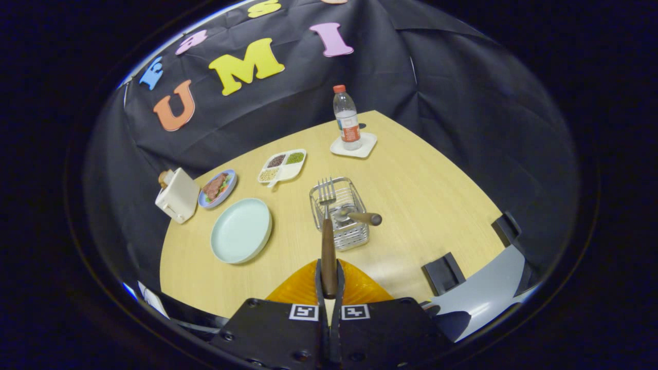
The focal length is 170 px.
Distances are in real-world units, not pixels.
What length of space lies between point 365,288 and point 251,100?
36.93 inches

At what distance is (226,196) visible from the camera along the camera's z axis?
487 mm

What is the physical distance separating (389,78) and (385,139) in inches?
22.44

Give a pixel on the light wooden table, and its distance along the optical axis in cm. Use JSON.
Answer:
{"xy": [432, 195], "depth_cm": 30.2}

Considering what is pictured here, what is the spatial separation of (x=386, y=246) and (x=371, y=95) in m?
0.890

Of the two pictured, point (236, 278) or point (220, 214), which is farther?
point (220, 214)

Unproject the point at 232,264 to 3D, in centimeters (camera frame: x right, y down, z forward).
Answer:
(-23.8, 20.5, 29.4)

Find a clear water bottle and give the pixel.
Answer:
(347, 118)

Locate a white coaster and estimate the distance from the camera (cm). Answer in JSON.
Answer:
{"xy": [354, 147], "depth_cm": 47.4}

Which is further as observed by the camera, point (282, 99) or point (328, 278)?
point (282, 99)

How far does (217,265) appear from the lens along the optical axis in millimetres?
295

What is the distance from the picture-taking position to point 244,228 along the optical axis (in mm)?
369

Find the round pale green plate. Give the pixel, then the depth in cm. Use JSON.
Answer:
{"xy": [240, 230], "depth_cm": 36.4}

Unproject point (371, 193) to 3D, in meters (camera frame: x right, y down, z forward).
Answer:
(0.083, 0.014, 0.355)

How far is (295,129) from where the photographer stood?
0.845 metres

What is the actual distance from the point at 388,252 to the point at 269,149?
67.5 cm

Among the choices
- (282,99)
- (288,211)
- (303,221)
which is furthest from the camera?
(282,99)

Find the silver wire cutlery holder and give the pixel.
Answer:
[341,215]

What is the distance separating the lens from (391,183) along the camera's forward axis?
0.360 meters

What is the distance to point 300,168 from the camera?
47.7 cm

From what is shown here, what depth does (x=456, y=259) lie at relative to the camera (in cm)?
19.0

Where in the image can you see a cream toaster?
(178, 196)

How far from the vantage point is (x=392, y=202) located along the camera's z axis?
12.68 inches
